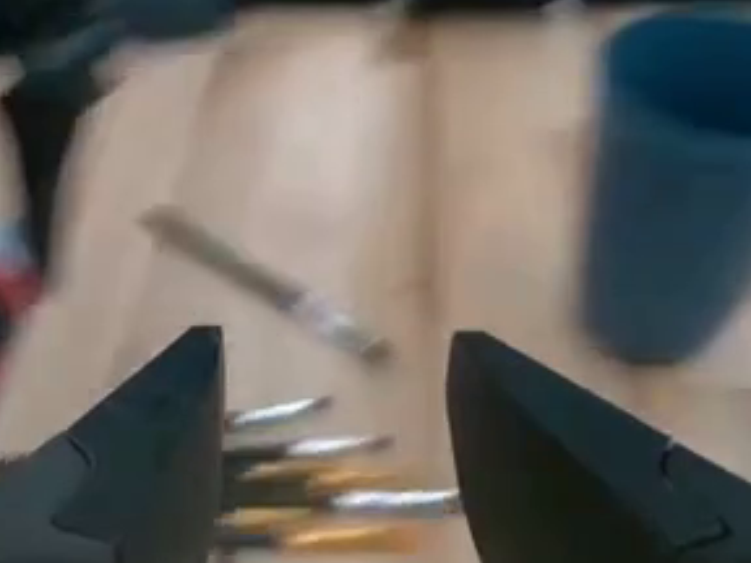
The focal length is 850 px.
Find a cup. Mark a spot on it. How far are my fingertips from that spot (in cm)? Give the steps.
Where the fingertips would meet: at (351, 421), depth ≈ 10.9 cm
Cup: at (731, 100), depth ≈ 31.3 cm
Forward = object depth − fingertip depth = 31.3 − 10.9 = 20.4 cm
Right of the fingertips ≈ 16.2 cm
Down from the fingertips ≈ -8.5 cm
Straight-line distance = √(forward² + right² + down²) = √(20.4² + 16.2² + (-8.5)²) = 27.4 cm
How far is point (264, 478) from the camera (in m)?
0.322
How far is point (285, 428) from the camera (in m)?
0.339
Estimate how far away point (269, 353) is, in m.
0.366
